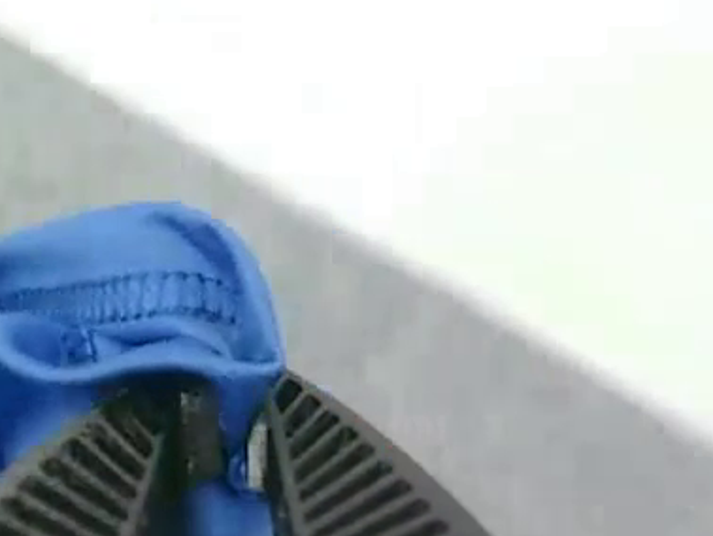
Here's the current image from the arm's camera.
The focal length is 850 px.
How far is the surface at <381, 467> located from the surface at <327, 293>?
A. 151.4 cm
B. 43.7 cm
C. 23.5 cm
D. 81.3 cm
B

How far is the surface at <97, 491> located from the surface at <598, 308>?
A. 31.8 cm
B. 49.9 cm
B

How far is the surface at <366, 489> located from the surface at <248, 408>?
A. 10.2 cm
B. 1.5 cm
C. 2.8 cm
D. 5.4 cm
C

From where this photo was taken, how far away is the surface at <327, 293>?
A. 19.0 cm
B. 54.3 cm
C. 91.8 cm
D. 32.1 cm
B

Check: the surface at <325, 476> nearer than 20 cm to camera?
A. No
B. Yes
B

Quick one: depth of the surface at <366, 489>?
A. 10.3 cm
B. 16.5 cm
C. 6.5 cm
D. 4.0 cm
A

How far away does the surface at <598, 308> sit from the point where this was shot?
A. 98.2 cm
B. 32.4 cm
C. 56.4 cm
C

